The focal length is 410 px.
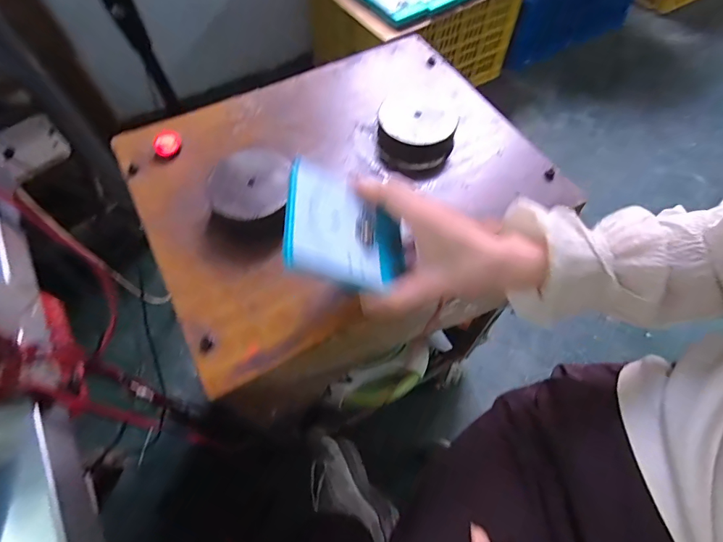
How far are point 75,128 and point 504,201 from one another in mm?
864

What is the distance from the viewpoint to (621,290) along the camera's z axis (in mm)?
334

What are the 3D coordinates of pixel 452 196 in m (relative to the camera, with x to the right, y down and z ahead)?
(0.103, -0.084, 0.466)

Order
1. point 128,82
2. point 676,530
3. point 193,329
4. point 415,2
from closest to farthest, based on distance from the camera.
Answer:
point 676,530
point 193,329
point 415,2
point 128,82

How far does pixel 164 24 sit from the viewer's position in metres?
1.19

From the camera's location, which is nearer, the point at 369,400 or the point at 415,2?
the point at 369,400

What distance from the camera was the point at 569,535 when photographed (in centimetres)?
35.6

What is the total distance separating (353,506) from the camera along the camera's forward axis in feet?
2.31

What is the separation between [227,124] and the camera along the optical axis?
0.52m

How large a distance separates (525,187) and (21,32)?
1.28 meters

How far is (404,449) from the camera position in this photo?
0.99 metres

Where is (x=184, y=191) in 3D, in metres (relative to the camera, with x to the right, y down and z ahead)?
(-0.197, -0.088, 0.457)

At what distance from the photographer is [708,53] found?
4.758 ft

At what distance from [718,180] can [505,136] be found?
1.16 metres

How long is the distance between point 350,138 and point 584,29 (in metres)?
1.32

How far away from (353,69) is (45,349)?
49.5cm

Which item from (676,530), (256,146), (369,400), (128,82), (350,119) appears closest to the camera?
(676,530)

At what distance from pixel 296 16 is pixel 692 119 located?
4.333 feet

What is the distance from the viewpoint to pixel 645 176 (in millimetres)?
1268

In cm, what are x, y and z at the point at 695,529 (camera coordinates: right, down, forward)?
(22.9, 17.7, 28.2)

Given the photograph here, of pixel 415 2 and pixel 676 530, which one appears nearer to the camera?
pixel 676 530

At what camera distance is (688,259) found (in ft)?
1.06

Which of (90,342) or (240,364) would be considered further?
(90,342)
